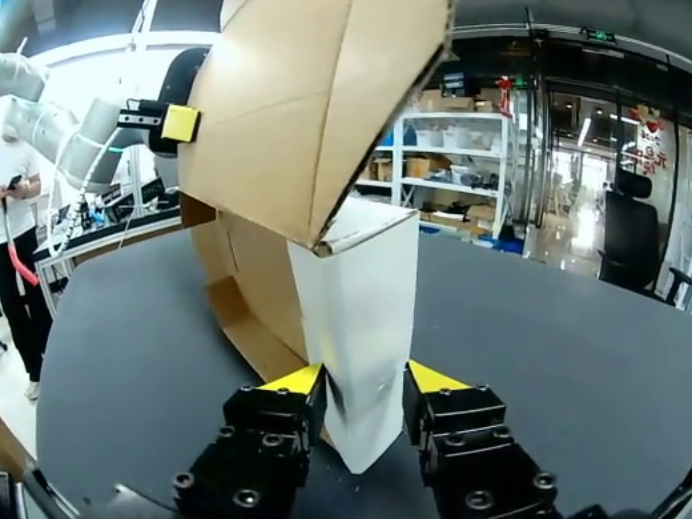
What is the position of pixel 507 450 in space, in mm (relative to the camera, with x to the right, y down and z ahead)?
(42, 51, 53)

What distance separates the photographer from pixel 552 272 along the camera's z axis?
38.4 centimetres

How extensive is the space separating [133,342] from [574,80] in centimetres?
477.1

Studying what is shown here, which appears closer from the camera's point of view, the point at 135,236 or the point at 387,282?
the point at 387,282

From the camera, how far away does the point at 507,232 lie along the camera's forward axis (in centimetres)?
230.9

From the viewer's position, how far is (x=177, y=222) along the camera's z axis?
1.198 metres

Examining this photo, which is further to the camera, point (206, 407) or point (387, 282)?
point (206, 407)

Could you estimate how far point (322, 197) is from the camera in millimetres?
63

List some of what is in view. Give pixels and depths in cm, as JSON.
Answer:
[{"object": "lid", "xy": [313, 80], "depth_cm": 7.0}]

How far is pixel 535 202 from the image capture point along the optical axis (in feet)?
6.907

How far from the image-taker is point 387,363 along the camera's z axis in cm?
10.3

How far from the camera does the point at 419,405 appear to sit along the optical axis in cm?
8.3

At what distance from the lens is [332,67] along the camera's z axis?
6.5 centimetres

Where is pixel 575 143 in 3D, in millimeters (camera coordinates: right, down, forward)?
(3490, -1856, 2957)

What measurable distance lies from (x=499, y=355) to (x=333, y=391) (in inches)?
6.95

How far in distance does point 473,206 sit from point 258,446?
2840 millimetres

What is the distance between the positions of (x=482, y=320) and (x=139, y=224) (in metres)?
1.374

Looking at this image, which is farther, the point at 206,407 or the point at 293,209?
the point at 206,407
